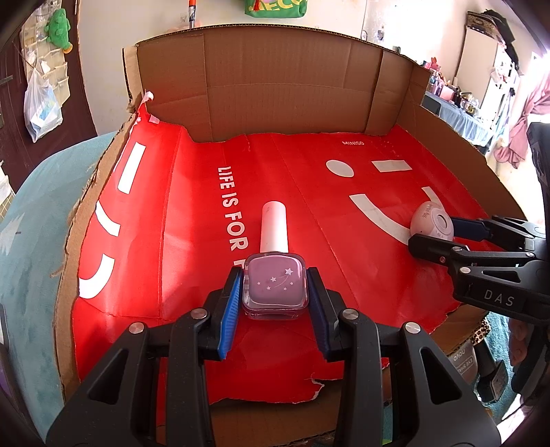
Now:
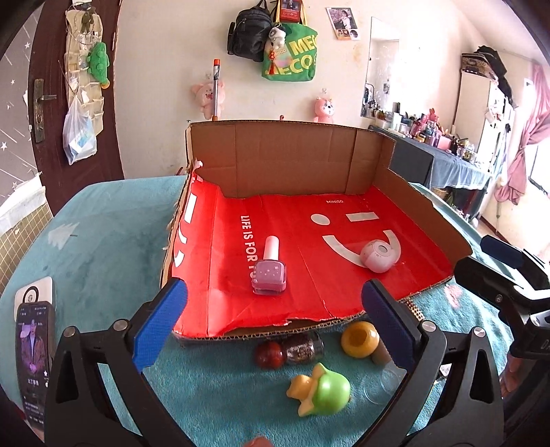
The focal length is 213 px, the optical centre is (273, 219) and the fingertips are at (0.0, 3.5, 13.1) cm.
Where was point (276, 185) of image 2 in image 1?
[270, 120]
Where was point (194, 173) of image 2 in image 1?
[143, 112]
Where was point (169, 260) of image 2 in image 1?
[71, 289]
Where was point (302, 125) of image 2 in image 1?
[308, 33]
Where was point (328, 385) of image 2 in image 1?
out of view
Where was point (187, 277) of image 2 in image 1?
[119, 308]
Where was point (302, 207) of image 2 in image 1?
[310, 151]
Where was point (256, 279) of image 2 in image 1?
[251, 297]
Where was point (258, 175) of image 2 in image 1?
[242, 105]
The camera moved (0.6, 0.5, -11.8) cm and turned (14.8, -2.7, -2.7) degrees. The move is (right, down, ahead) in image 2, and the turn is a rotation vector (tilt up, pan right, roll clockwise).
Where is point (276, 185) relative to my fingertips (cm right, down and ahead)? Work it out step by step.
Same point in image 1: (270, 120)
Lens distortion: small
With the camera's turn undone = (270, 120) rotated by (-14.8, 2.7, 2.7) degrees = (283, 181)
Shift in x = 283 − 276 = 7 px, too small to triangulate
Depth ≈ 37.2 cm
Right of the camera ≈ 0.7 cm
Down from the camera ≈ -6.0 cm
From the fingertips = (right, down, depth) − fingertips = (0.7, -6.0, 37.2) − (0.0, 3.5, 13.1) = (0.7, -9.5, 24.1) cm
Would the fingertips close on that exact spot? no
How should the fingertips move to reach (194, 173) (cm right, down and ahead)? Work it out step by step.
Same point in image 1: (143, 112)
Lens distortion: too large to triangulate
Depth ≈ 32.1 cm
Right of the camera ≈ -12.6 cm
Down from the camera ≈ -7.4 cm
From the fingertips = (right, down, depth) − fingertips = (-12.6, -7.4, 32.1) − (0.0, 3.5, 13.1) = (-12.6, -10.9, 19.0) cm
Would the fingertips close on that exact spot? no
